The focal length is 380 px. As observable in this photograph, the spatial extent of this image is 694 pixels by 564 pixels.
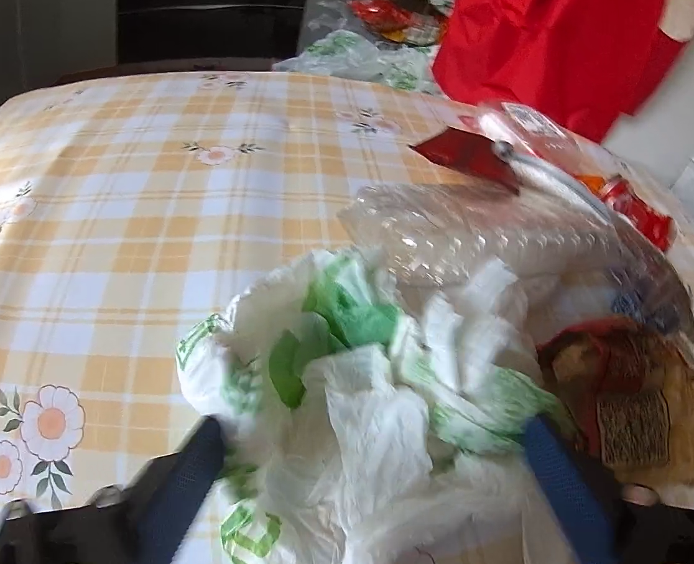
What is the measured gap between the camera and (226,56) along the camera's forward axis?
5.157ft

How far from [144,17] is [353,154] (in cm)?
177.4

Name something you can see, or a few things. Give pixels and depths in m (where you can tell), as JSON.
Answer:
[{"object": "brown wrapper", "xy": [643, 412], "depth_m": 0.128}, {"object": "clear crushed bottle", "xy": [438, 231]}]

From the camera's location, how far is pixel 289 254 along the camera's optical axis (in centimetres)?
23.1

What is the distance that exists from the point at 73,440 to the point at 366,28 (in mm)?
1374

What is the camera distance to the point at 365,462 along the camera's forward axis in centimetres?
9.8

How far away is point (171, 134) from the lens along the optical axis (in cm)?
30.1

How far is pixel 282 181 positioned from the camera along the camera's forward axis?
0.911 feet

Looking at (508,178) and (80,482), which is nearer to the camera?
(80,482)

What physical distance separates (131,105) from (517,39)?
52.6 cm

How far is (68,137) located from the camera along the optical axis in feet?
0.92

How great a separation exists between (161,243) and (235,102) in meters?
0.22

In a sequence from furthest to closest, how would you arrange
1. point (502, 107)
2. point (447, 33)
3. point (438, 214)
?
point (447, 33), point (502, 107), point (438, 214)

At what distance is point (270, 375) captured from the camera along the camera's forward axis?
0.11 metres

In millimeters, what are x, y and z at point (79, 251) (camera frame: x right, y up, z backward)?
(-171, 22, -201)

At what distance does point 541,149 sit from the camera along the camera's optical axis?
39.0 cm

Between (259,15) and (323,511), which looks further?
(259,15)

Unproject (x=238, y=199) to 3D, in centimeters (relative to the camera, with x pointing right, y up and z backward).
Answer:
(-7.6, 5.8, -25.6)
